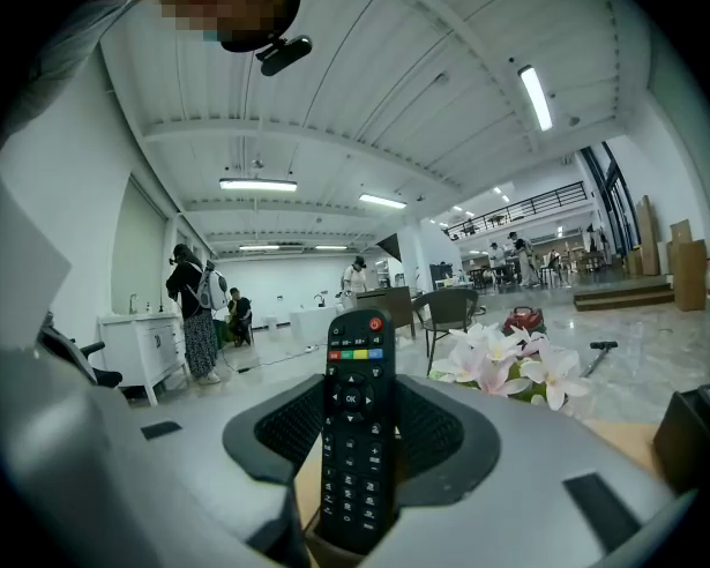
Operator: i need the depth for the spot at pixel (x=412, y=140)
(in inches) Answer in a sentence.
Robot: The distance from the camera to the spot at pixel (x=412, y=140) is 84.5 in.
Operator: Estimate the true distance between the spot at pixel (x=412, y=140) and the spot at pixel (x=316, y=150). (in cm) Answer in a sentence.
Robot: The distance separating the spot at pixel (x=412, y=140) and the spot at pixel (x=316, y=150) is roughly 144.3 cm.
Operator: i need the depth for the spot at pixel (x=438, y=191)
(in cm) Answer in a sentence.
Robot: The range from the camera to the spot at pixel (x=438, y=191) is 354.5 cm.
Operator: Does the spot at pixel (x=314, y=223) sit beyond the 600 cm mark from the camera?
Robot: Nope.
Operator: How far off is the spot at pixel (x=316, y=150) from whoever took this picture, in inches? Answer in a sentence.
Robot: Looking through the camera, the spot at pixel (x=316, y=150) is about 86.9 in away.
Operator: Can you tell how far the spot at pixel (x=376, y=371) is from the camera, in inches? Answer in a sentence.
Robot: In this image, the depth of the spot at pixel (x=376, y=371) is roughly 3.7 in.
